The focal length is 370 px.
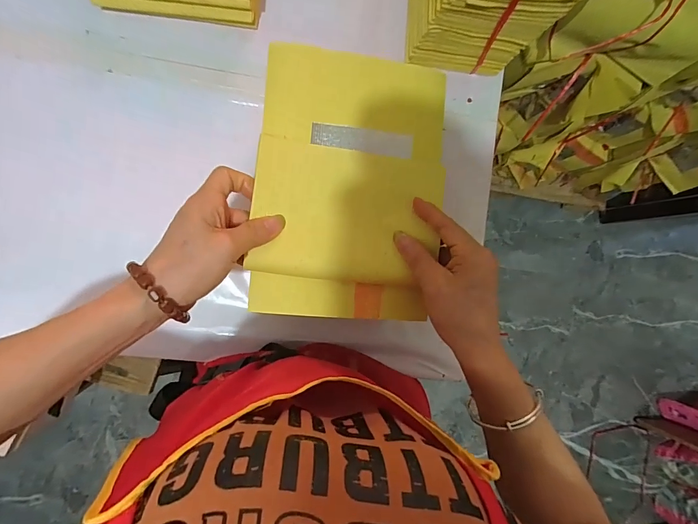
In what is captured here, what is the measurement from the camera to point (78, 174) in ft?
1.379

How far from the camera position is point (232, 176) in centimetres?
28.5

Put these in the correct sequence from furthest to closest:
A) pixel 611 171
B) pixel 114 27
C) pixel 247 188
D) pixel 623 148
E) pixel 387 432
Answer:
pixel 611 171
pixel 623 148
pixel 114 27
pixel 247 188
pixel 387 432

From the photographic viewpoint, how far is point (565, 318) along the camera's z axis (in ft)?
4.919

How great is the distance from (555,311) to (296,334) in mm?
1391

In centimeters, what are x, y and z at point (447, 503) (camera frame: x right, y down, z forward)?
(4.5, 11.0, 17.0)

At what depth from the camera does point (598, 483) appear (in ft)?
5.237

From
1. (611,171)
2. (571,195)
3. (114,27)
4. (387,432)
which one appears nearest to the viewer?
(387,432)

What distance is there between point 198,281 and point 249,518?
147 millimetres

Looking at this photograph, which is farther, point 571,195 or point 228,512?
point 571,195

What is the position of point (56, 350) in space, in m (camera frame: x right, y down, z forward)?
(-0.171, 0.052, 0.217)

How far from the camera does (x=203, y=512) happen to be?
0.147 m

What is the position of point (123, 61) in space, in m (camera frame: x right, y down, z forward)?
(-0.247, -0.219, 0.405)

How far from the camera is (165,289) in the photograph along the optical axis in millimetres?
236

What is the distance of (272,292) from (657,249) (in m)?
1.830

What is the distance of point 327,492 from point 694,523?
2.114 meters

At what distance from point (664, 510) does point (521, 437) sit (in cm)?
200.7

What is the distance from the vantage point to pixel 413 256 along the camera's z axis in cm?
30.2

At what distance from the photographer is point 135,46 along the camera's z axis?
1.324ft

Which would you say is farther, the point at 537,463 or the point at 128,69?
the point at 128,69

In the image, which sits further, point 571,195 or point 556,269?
point 556,269

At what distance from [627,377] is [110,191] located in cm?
192.6

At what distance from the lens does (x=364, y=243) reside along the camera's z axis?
12.28 inches
